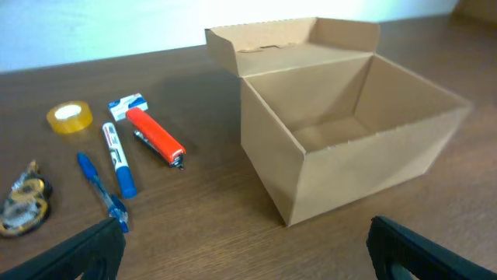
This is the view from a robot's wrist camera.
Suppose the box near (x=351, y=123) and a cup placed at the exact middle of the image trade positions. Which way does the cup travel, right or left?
right

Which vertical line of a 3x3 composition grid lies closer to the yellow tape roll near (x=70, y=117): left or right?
left

